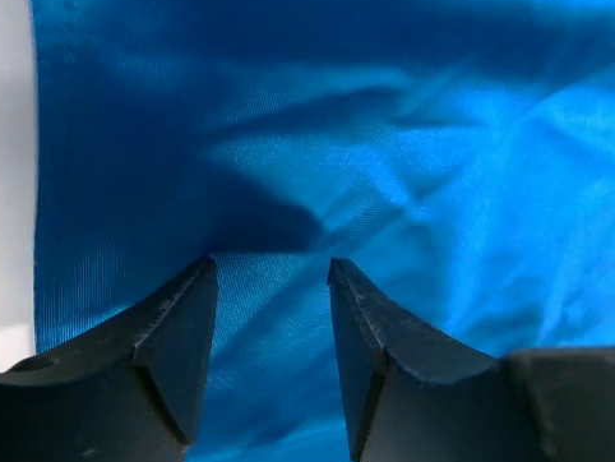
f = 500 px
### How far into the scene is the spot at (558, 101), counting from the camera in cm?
17.5 centimetres.

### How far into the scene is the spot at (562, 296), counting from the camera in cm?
25.0 centimetres.

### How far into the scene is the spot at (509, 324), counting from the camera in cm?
24.1 centimetres.

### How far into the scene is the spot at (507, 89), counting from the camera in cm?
16.2 centimetres.

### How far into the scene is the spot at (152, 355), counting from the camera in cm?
9.3 centimetres.

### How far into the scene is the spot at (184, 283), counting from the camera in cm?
12.5 centimetres.

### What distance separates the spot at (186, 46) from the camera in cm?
11.5 centimetres.

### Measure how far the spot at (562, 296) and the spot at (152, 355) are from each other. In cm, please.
22.0 centimetres.

